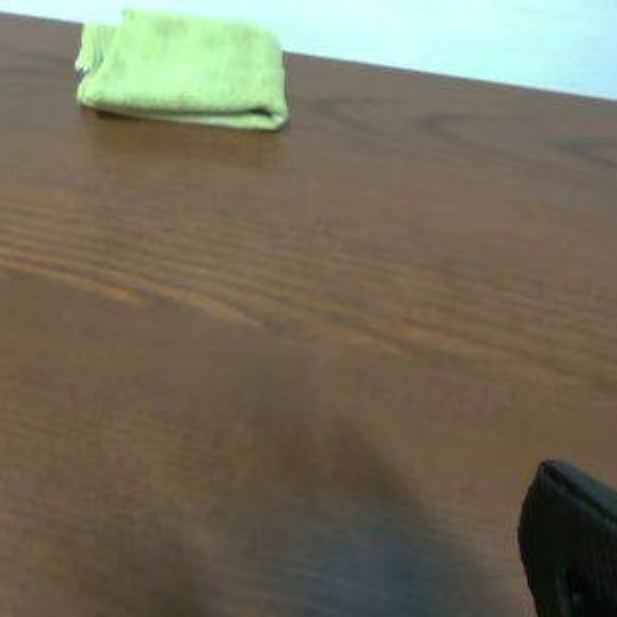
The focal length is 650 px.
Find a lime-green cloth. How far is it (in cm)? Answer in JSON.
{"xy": [174, 68], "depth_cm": 47.2}
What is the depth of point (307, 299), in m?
0.34
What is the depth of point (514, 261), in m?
0.38
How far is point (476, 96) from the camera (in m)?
0.54
